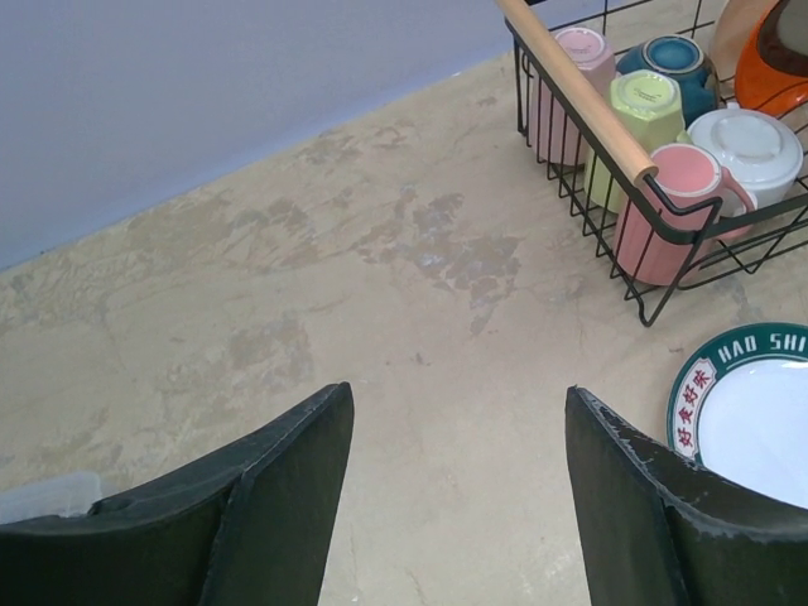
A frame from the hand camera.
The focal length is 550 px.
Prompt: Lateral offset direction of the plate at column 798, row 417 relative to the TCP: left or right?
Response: right

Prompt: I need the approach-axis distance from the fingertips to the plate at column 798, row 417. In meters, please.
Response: 0.142

